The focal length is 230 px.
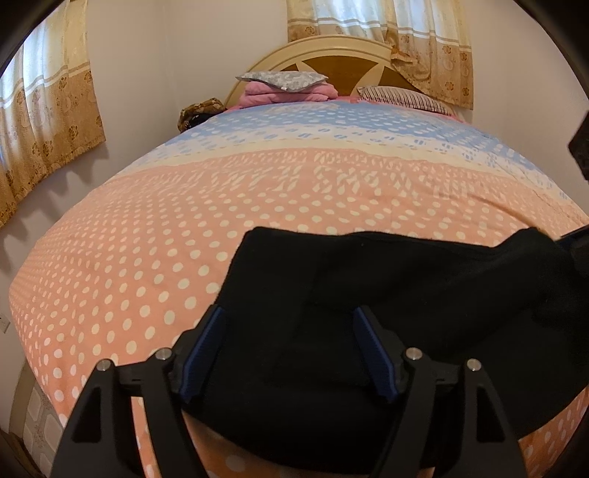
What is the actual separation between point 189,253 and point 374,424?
6.71 inches

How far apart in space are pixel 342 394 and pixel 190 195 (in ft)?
0.87

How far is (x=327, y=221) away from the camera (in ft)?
0.64

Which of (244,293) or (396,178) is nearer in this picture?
(244,293)

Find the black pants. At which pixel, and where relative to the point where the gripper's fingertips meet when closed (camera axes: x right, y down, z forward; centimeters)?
(368, 294), offset (4.5, -1.0, -1.2)

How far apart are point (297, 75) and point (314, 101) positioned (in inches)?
8.09

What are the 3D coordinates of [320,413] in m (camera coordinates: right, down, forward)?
(0.013, 0.067, 0.075)

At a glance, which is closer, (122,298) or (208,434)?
(208,434)

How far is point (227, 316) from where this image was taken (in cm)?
11.2

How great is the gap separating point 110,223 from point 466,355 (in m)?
0.38

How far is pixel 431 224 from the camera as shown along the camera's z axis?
6.93 inches

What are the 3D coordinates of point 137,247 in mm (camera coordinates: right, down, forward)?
(-148, -3, 186)

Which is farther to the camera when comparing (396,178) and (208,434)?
(396,178)

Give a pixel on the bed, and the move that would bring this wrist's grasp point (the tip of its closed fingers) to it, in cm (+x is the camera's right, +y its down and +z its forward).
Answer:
[184,239], offset (-9.3, -4.5, 5.6)

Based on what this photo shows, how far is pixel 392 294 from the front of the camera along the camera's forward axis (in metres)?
0.12

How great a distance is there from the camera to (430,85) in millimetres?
1069

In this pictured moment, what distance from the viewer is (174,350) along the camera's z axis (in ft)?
0.24

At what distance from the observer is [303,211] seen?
8.17 inches

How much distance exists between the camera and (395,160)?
0.991 ft
